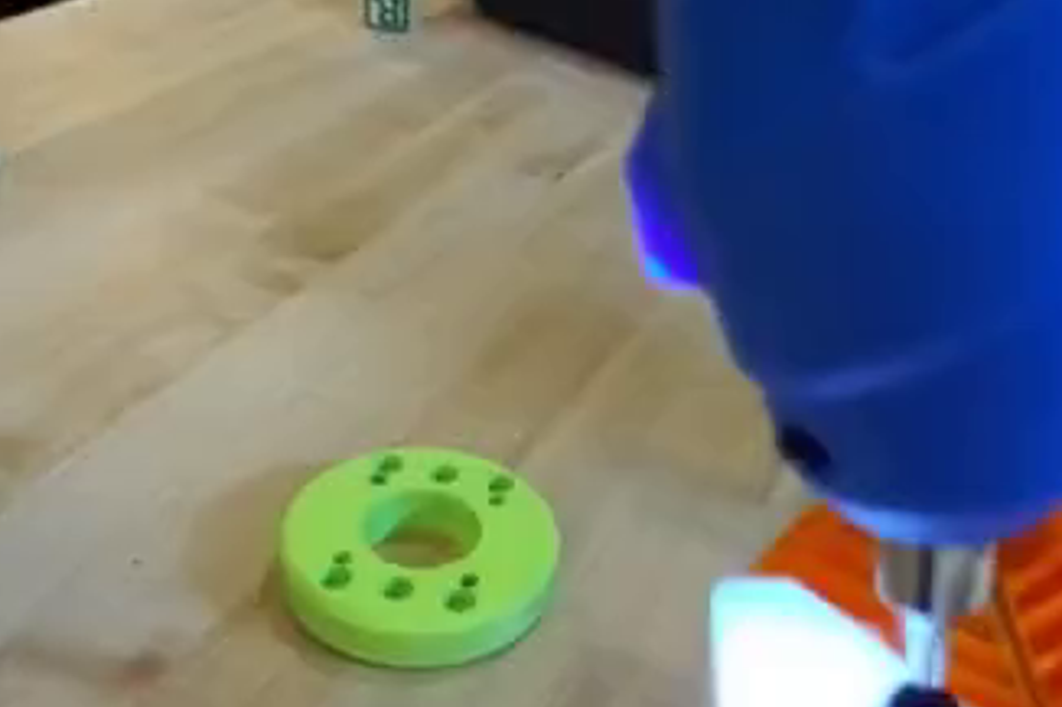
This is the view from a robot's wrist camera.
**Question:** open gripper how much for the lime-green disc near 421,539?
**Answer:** 85 mm

